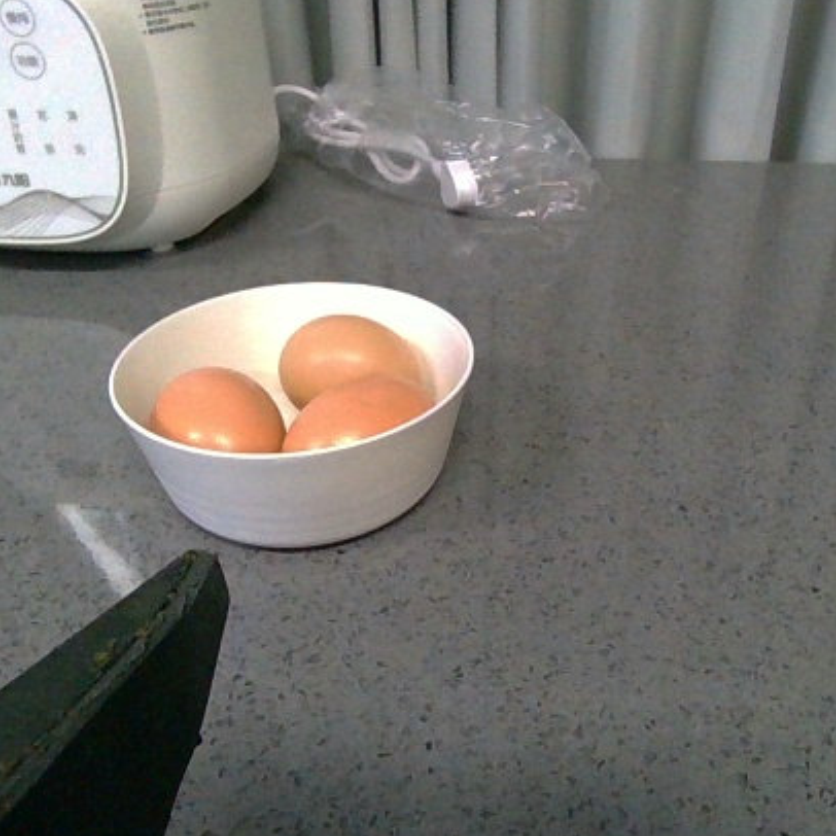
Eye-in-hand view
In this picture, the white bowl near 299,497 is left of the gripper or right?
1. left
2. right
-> 1.
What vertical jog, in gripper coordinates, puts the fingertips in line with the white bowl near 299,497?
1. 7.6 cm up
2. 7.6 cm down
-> 2.
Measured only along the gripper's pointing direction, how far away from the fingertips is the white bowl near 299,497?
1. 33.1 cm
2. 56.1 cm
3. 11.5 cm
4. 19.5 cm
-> 3.
